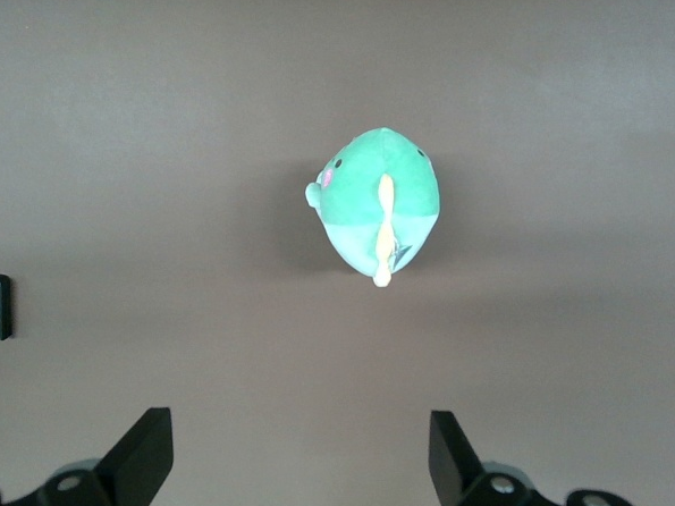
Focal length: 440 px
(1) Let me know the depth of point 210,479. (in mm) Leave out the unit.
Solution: 606
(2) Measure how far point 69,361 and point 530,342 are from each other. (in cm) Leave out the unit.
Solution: 60.2
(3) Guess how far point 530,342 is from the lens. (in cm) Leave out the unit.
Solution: 55.8
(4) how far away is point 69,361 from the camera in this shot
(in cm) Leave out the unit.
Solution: 57.1
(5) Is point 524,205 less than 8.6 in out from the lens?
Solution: No.
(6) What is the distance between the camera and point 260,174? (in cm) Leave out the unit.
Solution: 51.9
